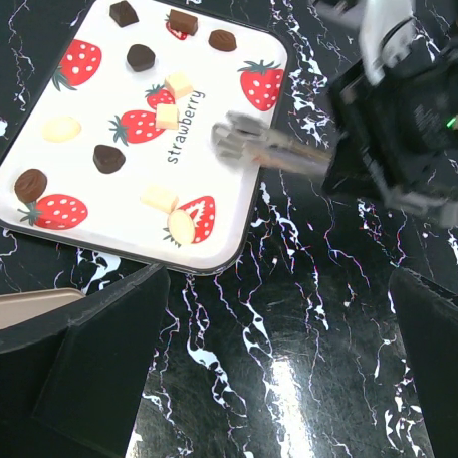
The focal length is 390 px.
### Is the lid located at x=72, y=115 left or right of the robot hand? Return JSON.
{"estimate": "left"}

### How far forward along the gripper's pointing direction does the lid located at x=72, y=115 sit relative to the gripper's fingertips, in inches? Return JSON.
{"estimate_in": 11.8}

